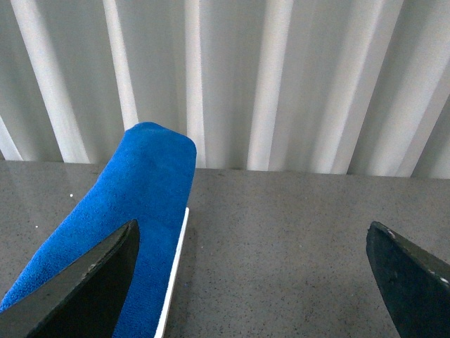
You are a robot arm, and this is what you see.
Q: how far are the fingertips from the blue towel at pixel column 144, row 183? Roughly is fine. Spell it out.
twenty-five centimetres
